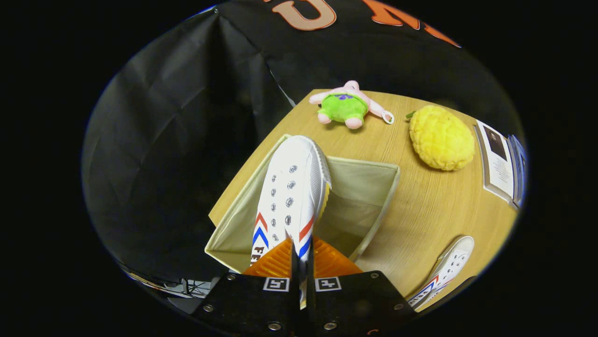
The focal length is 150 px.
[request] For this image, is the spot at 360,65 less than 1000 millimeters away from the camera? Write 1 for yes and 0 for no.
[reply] 1
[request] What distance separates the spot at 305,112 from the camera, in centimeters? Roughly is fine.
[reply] 59
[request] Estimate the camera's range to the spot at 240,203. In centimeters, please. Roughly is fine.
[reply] 25
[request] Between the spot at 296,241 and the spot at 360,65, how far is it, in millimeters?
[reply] 766
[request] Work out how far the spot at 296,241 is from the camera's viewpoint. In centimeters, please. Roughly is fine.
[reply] 12
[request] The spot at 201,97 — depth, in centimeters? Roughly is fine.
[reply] 56
